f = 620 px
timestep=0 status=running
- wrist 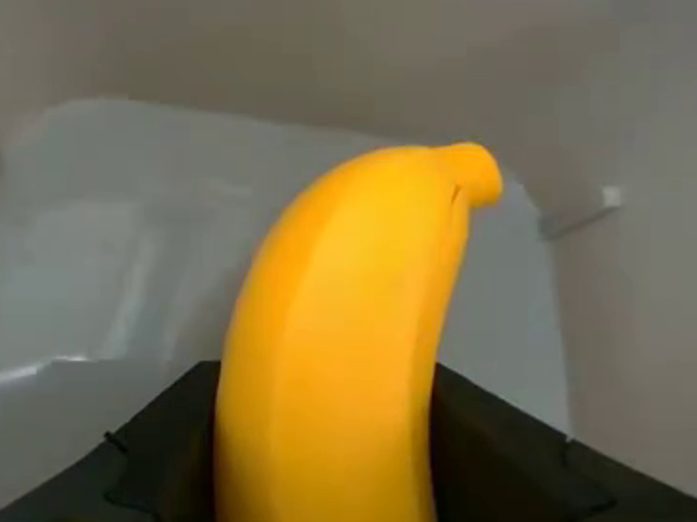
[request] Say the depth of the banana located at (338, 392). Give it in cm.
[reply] 7.6
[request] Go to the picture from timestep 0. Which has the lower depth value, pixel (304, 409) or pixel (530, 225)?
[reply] pixel (304, 409)
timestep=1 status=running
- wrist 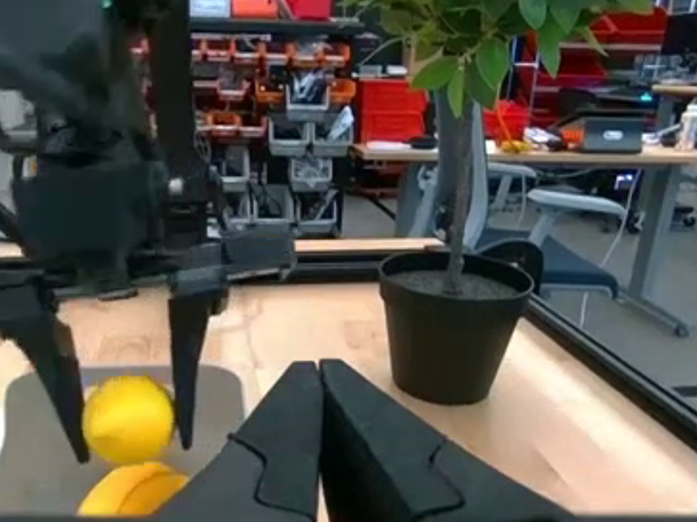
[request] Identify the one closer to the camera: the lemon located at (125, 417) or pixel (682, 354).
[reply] lemon located at (125, 417)
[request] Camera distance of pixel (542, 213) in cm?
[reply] 187.4
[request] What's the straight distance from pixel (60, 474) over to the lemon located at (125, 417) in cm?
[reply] 13.3
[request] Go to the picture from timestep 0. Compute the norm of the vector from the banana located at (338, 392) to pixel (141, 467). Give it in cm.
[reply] 2.5
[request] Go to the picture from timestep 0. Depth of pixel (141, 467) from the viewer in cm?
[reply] 6.3
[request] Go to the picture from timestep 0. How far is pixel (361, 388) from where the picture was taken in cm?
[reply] 7.7
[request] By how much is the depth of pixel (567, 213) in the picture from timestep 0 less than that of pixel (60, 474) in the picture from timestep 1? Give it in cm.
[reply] 20.7
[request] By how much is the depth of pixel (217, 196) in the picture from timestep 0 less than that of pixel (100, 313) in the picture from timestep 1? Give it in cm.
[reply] 49.6
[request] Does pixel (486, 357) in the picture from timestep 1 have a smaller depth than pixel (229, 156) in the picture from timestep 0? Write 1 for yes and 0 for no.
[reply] 0
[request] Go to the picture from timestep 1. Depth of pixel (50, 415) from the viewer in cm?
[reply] 35.0
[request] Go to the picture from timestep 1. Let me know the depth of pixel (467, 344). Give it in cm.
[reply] 48.2
